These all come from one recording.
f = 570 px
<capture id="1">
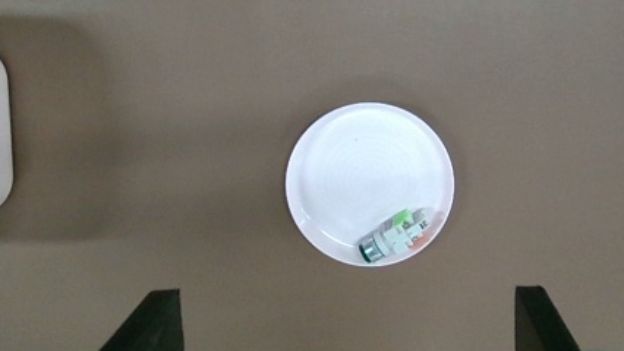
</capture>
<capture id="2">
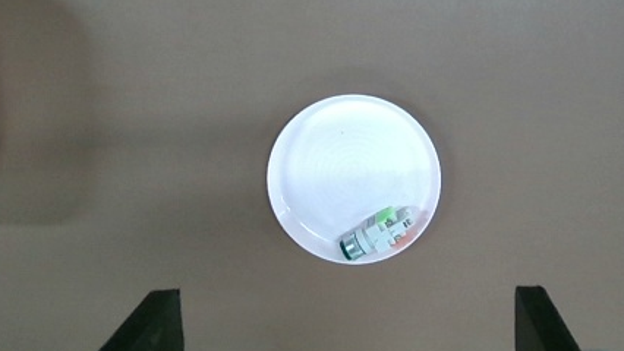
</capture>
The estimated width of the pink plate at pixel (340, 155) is 7.3 inches.
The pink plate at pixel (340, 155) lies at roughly 24.1 inches from the camera.
